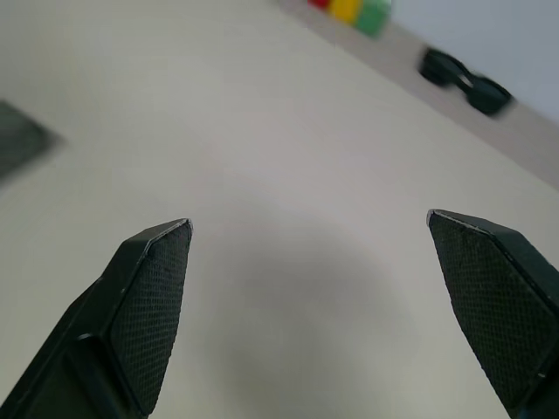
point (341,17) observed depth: 522 millimeters
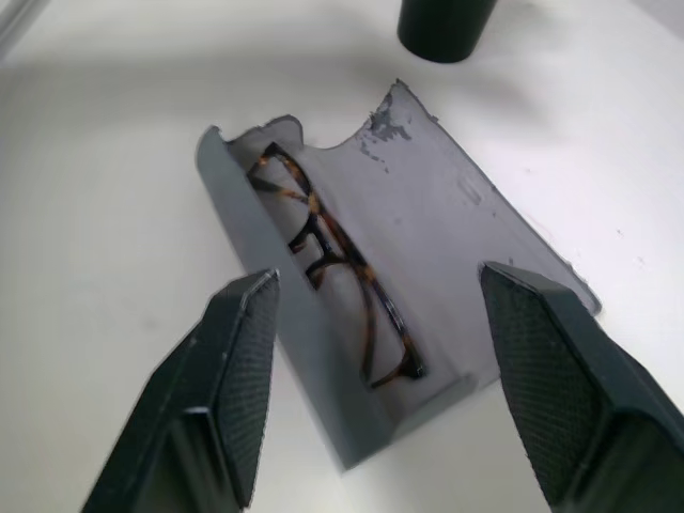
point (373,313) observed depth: 184 millimeters
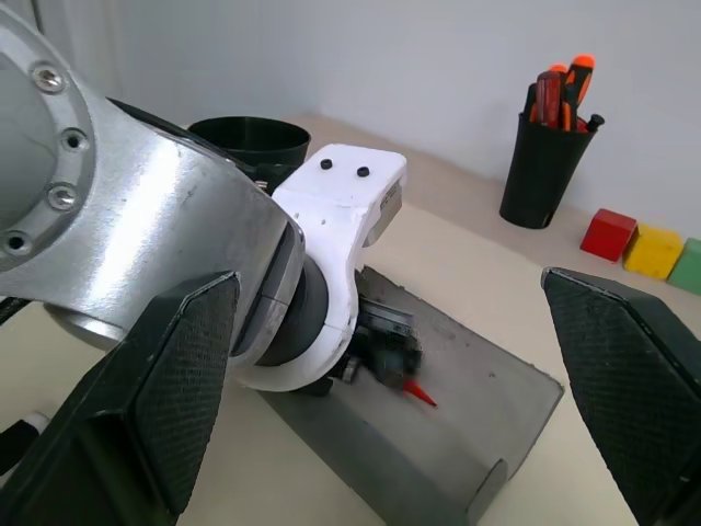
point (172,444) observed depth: 67 millimeters
